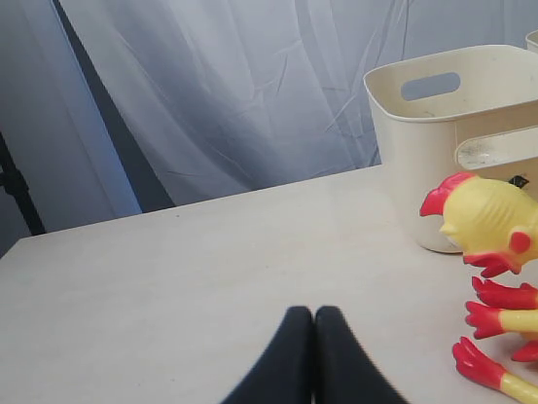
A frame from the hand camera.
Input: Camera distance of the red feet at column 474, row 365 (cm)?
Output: 32.2 centimetres
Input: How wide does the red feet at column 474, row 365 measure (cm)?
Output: 2.1 centimetres
